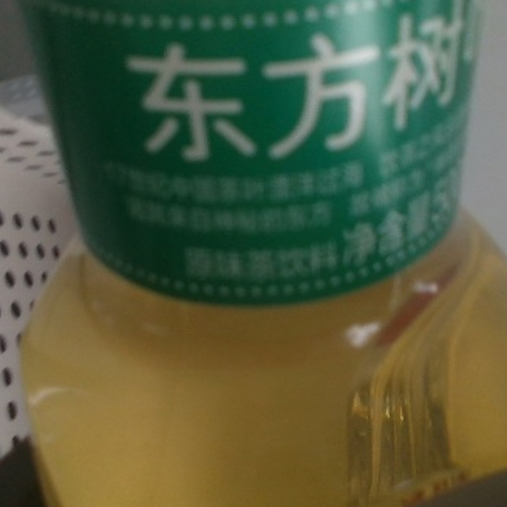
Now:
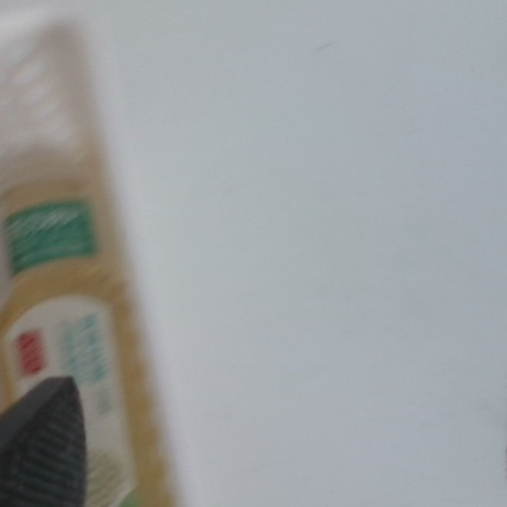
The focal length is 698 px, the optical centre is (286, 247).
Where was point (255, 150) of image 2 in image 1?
[503, 104]
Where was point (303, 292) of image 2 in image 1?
out of view
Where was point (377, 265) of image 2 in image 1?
out of view
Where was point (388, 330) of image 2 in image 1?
out of view
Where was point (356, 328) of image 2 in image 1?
out of view
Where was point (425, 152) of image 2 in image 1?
out of view
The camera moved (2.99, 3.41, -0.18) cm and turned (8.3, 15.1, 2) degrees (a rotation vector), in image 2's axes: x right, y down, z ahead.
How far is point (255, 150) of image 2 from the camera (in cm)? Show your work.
Same point in image 1: (503, 104)
Lens distortion: small
Without the rotation = (503, 104) rotated by (-8.3, -15.1, -2) degrees = (307, 208)
Parallax in y = 208 - 150 = 58 px
Pixels from centre = 208 - 247 = -39 px
Depth = (focal length * move down - pixels from centre * move ahead) / parallax = (698 * 3.41 - (-39) * (-0.18)) / 58 = (2380.18 - 7.02) / 58 = 2373.16 / 58 = 40.9 cm
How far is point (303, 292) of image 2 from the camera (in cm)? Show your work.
Same point in image 1: out of view, so can't triangulate
Depth ≈ 39.4 cm
